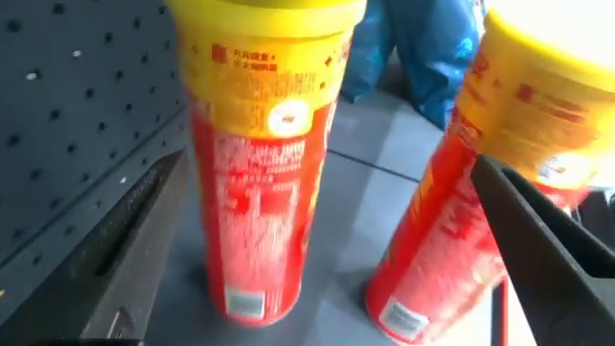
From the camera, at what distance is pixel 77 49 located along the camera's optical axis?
7.67 inches

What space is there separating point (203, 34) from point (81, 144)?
14.1 cm

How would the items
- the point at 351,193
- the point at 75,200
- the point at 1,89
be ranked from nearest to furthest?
1. the point at 1,89
2. the point at 75,200
3. the point at 351,193

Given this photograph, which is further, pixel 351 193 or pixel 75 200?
pixel 351 193

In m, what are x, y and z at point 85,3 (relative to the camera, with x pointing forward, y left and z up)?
(0.191, 0.115, 0.087)

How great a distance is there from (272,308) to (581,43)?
0.20 metres

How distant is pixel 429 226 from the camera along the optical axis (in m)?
0.19

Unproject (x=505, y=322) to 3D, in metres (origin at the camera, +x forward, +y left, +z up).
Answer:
(0.272, -0.148, -0.112)

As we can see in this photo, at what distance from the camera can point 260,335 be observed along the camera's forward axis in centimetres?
24.3

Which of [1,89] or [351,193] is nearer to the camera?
[1,89]

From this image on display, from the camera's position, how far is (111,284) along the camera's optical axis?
7.5 cm

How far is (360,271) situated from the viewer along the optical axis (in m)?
0.29

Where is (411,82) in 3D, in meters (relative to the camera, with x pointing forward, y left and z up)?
(0.462, -0.129, 0.112)

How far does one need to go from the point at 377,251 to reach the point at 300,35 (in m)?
0.22

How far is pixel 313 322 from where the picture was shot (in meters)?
0.26

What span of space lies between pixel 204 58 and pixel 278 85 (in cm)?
2.7

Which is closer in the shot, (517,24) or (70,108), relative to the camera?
(517,24)

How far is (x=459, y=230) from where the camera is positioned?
0.581 ft

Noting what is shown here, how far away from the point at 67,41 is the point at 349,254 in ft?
0.77

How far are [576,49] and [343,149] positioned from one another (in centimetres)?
27.5

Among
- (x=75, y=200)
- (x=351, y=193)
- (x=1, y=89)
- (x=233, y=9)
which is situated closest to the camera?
(x=233, y=9)

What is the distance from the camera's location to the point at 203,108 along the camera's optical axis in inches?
5.62

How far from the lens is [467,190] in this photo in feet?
0.55
